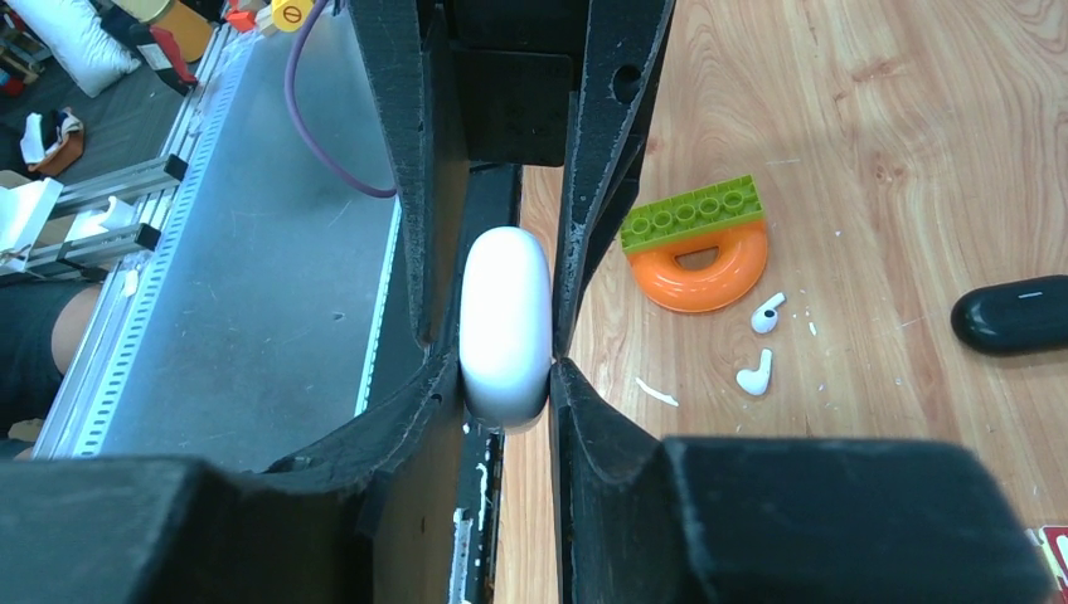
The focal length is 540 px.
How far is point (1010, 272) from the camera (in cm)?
31.1
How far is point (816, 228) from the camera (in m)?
0.366
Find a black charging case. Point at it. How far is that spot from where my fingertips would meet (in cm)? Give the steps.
Where the fingertips would meet: at (506, 364), depth: about 14.9 cm
Black charging case: at (1013, 316), depth: about 28.2 cm
Ahead = object depth - fingertip depth = 28.2 - 14.9 = 13.3 cm
Right of the fingertips: about 26.1 cm
Down from the fingertips: about -0.9 cm
Total distance = sqrt(ahead^2 + right^2 + down^2) = sqrt(13.3^2 + 26.1^2 + (-0.9)^2) = 29.3 cm
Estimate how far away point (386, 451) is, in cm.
8.3
